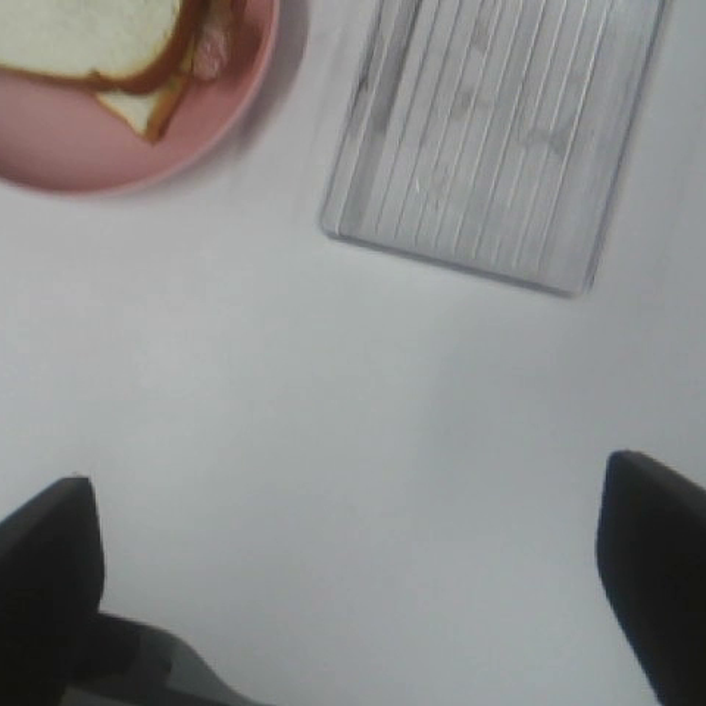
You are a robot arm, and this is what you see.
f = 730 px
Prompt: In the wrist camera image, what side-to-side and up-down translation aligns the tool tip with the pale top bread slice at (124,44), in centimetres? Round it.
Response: left by 9 and up by 7

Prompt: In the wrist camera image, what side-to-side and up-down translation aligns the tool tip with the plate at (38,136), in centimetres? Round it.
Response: left by 15 and up by 3

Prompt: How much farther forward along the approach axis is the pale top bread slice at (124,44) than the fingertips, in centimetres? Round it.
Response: 27

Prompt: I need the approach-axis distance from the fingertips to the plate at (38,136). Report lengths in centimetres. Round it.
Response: 31

